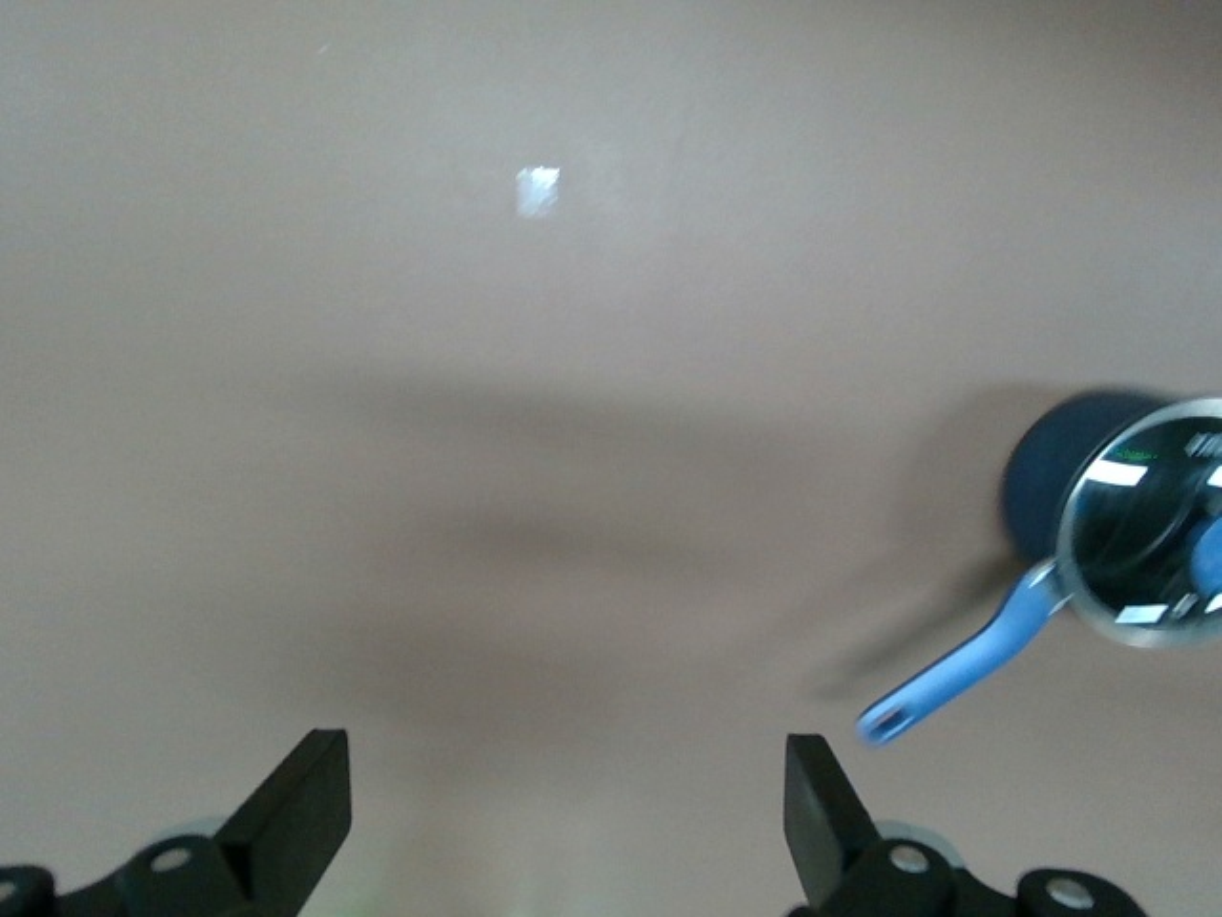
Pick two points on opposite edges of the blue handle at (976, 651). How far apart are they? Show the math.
Physical size ≈ 17.1 cm
Endpoints: (869, 744), (1054, 585)
Size in the image = √((1054 − 869)² + (744 − 585)²) = 244 px
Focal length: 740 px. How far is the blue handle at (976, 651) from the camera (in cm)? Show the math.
Depth = focal length × physical size / size in the image = 740 × 17.1 / 244 = 51.9 cm
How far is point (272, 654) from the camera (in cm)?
58.3
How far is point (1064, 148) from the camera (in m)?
0.510
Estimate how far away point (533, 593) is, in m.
0.578
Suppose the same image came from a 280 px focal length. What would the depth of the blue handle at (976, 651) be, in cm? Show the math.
Depth = focal length × physical size / size in the image = 280 × 17.1 / 244 = 19.6 cm
